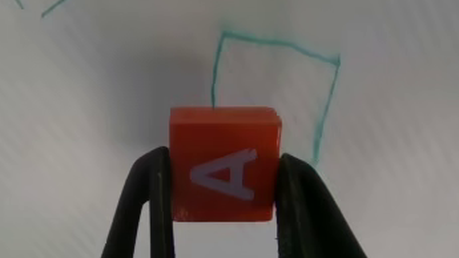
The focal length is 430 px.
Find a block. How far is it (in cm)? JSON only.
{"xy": [225, 138], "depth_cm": 11.3}
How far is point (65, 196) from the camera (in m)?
0.161
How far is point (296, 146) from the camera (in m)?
0.153
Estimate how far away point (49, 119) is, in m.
0.149
